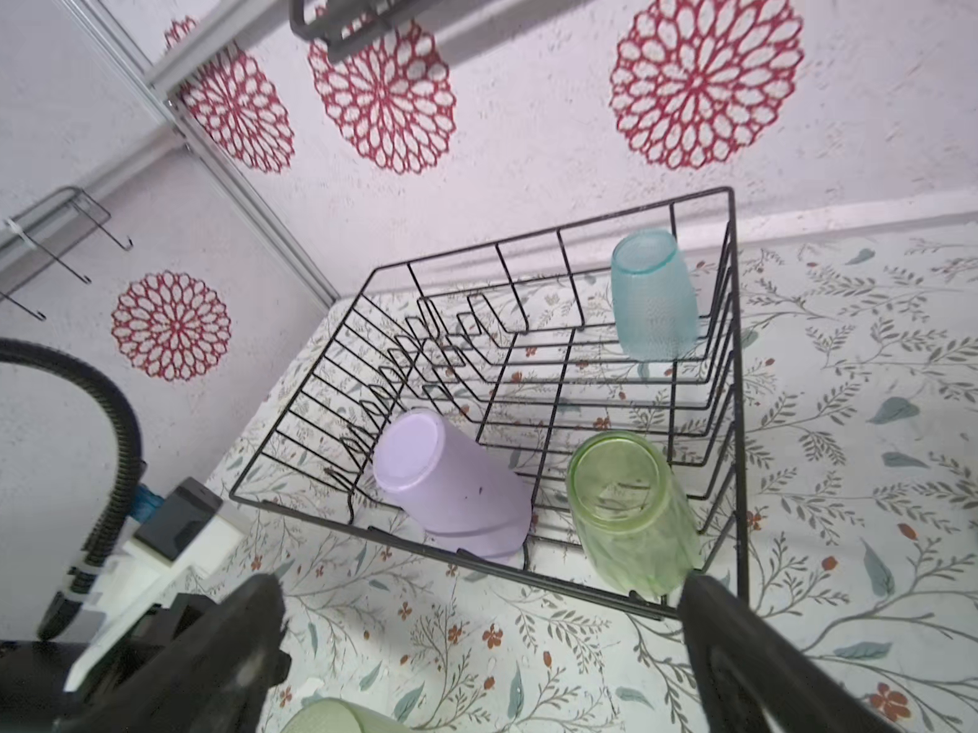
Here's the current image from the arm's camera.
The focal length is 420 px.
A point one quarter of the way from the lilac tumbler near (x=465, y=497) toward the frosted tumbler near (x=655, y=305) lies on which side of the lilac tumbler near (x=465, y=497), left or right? Right
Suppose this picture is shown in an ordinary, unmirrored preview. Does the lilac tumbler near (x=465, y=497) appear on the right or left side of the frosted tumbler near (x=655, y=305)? Left
